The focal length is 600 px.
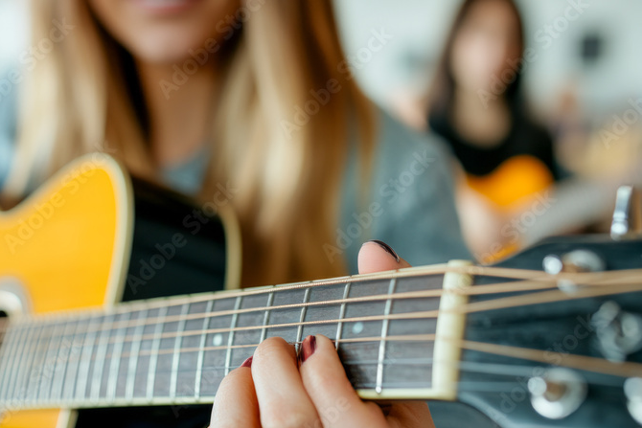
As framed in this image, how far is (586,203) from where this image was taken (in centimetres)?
196

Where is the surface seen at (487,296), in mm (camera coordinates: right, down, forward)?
(79, 40, 295)

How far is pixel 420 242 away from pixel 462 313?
1.66 ft

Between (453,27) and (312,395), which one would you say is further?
(453,27)

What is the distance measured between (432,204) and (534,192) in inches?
56.0

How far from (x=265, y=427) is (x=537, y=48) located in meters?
2.69

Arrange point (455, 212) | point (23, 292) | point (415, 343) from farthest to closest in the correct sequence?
point (455, 212) → point (23, 292) → point (415, 343)

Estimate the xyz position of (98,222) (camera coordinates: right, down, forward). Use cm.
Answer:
(-23, 1, 61)

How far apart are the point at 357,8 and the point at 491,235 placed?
139cm

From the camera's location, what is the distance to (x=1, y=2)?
305 cm

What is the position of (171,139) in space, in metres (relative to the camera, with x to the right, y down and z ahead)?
(-0.23, -0.12, 0.92)

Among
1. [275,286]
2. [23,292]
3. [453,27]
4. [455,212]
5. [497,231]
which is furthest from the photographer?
[453,27]

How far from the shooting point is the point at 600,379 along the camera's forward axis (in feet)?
0.85

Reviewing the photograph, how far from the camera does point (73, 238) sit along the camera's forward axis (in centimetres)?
62

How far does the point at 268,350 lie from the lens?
1.15 ft

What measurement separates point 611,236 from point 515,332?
59mm

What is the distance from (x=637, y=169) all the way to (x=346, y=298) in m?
2.42

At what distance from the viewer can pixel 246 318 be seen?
41 centimetres

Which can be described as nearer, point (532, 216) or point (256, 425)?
point (256, 425)

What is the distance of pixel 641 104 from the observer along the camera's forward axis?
8.62 feet

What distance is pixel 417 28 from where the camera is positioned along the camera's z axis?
9.05 ft

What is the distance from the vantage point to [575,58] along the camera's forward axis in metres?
2.72

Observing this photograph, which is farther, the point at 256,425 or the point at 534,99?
the point at 534,99
